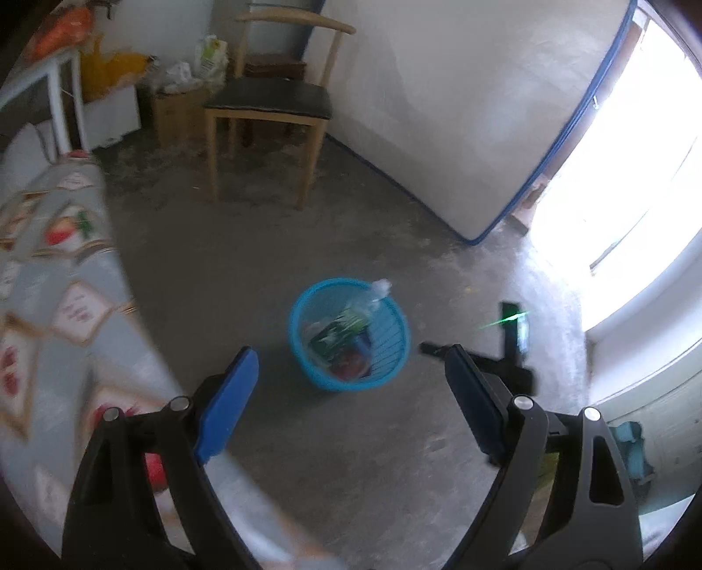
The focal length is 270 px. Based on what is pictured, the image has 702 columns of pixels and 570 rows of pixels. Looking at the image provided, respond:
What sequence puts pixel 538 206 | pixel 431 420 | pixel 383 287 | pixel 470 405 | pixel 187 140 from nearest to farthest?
1. pixel 470 405
2. pixel 383 287
3. pixel 431 420
4. pixel 187 140
5. pixel 538 206

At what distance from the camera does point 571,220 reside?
5.502 ft

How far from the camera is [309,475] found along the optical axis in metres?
0.516

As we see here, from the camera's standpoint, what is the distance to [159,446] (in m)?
0.050

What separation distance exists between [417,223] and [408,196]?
0.204 meters

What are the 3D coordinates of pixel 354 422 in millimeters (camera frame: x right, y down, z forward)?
(6, 372, 627)

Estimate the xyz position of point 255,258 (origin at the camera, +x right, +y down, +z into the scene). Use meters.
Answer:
(-0.313, -0.066, 0.829)

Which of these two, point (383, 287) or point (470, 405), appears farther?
point (383, 287)

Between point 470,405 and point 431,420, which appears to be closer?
point 470,405

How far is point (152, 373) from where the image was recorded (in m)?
0.192

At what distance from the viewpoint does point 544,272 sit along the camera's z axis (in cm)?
134.7

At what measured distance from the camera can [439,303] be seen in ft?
3.093

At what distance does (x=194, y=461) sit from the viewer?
0.049 m

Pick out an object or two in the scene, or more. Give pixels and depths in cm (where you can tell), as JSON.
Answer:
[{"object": "patterned cloth", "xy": [52, 285]}, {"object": "wooden chair", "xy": [272, 105], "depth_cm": 66.2}]

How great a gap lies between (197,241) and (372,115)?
3.347 ft

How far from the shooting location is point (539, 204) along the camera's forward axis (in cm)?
186.1

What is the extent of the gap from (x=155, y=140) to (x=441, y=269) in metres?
1.627

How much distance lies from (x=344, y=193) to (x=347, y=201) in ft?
0.189
